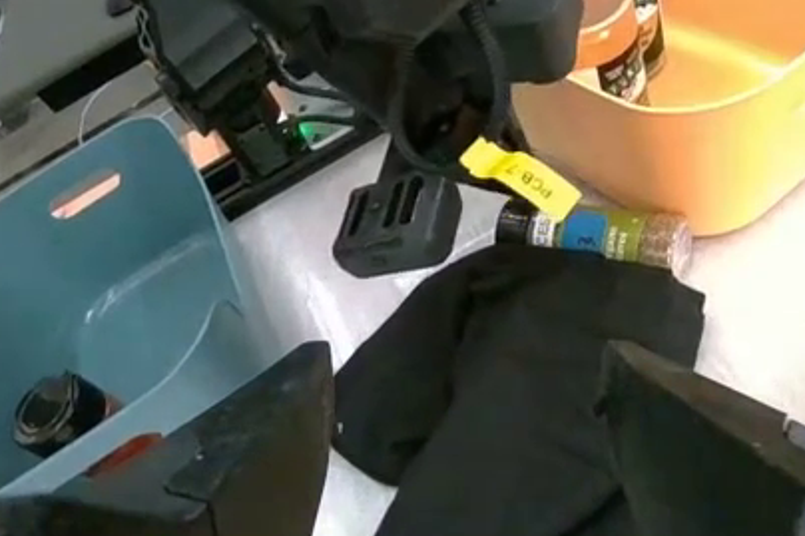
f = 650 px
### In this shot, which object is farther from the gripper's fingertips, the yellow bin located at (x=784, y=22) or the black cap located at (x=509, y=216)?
The yellow bin

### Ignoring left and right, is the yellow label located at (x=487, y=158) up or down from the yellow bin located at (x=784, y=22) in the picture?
Down

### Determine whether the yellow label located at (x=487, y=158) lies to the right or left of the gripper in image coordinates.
Right

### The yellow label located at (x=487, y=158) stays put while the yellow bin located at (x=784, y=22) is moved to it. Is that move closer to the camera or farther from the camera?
Closer

